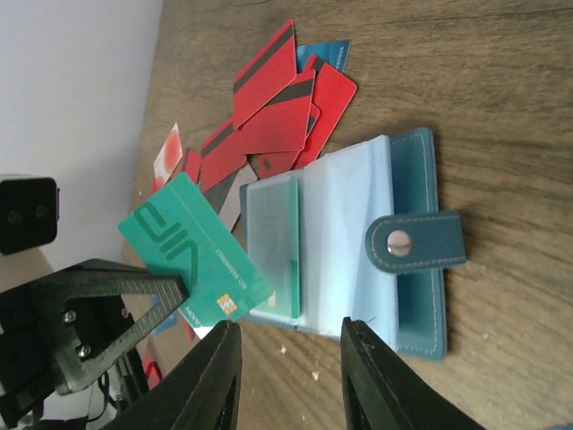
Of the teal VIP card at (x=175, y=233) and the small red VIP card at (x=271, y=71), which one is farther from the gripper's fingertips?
small red VIP card
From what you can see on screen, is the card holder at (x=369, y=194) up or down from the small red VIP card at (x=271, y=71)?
down
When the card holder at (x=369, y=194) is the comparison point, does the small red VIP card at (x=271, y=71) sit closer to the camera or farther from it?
farther
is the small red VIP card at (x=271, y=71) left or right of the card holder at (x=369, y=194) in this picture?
left
